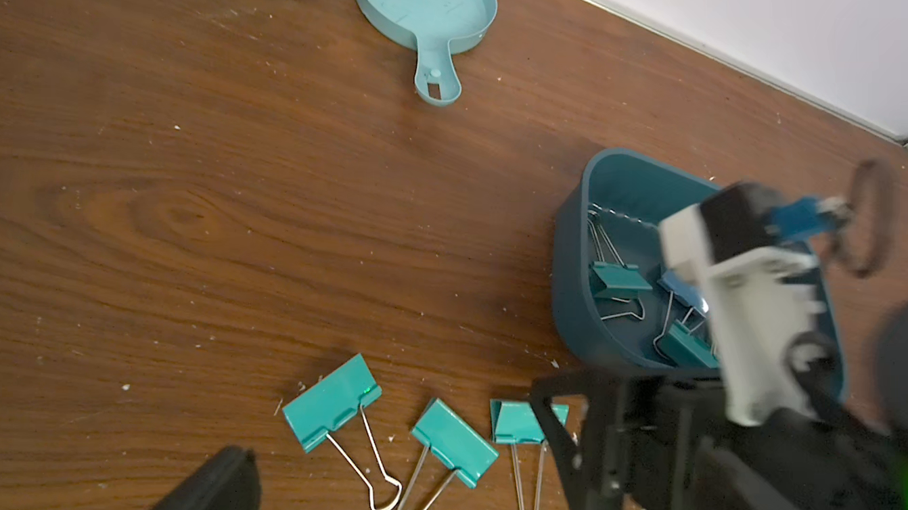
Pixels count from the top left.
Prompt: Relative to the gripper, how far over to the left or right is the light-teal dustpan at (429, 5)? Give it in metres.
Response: It's 0.037 metres to the left.

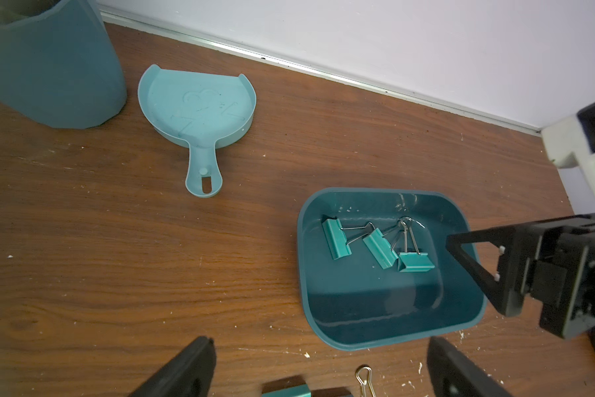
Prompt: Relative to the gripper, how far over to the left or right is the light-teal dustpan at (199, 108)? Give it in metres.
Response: It's 0.167 metres to the left.

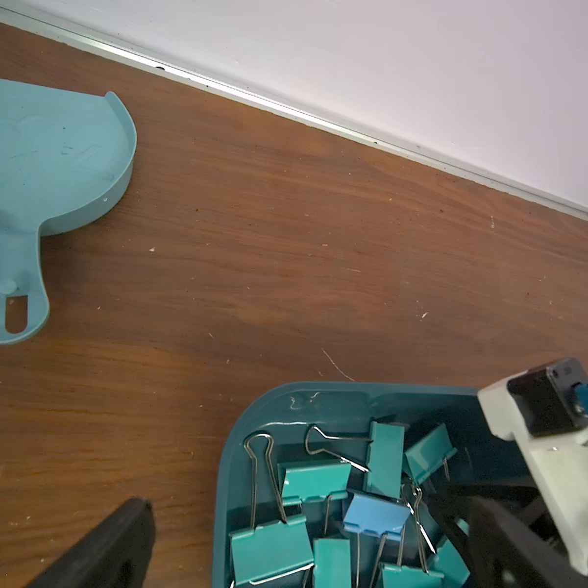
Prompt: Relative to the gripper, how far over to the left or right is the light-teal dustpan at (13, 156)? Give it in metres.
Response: It's 0.206 metres to the left.

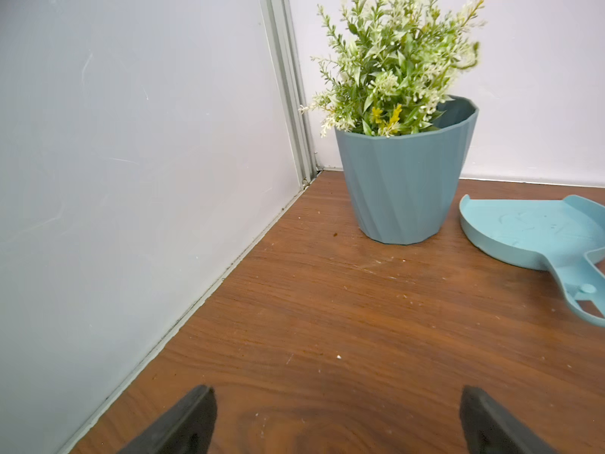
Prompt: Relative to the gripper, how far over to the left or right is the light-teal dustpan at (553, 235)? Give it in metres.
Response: It's 0.232 metres to the right.

